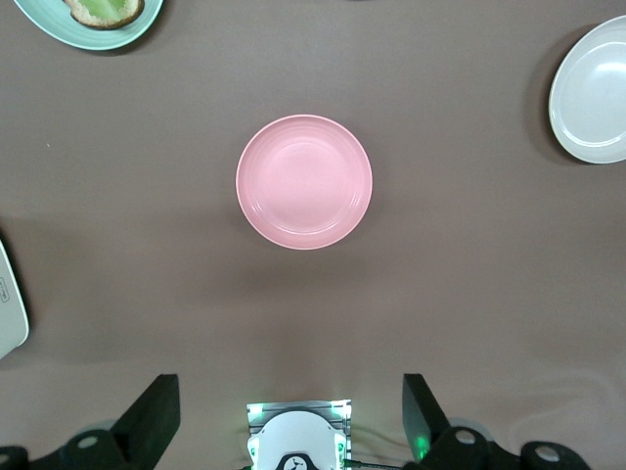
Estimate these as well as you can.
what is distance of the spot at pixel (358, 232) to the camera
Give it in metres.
0.604 m

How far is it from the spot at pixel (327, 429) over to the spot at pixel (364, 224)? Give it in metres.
0.391 m

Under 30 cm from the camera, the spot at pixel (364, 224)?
no

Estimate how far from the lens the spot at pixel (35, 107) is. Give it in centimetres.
52.3 cm

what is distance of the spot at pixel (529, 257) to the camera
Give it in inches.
24.8 in

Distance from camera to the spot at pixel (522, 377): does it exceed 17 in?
yes

